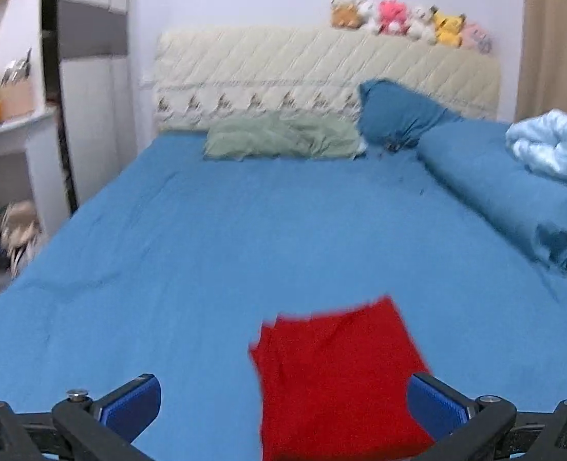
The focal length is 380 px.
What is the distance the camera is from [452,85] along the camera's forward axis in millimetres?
1750

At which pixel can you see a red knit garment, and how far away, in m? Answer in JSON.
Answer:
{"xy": [337, 383], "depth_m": 0.460}

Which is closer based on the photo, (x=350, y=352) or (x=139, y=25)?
(x=350, y=352)

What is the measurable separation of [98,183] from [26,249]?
1.940 ft

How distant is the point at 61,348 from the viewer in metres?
0.50

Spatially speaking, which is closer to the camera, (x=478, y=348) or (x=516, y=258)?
(x=478, y=348)

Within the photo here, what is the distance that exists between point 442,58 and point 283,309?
171.5 centimetres

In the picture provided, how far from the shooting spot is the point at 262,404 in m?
0.44

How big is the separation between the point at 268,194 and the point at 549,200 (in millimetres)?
761

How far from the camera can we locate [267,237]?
0.85 metres

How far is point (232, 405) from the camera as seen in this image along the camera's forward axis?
0.43 metres

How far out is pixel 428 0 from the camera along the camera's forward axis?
166.8cm

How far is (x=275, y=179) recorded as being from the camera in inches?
48.78

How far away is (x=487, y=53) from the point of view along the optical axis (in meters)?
1.73

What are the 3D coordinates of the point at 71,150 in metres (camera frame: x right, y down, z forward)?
(-0.825, -0.342, 1.322)

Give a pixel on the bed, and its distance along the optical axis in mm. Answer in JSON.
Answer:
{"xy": [237, 241], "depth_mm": 831}

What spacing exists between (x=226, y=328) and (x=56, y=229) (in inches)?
34.41

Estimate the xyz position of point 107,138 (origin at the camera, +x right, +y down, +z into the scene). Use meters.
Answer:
(-0.814, -0.453, 1.626)
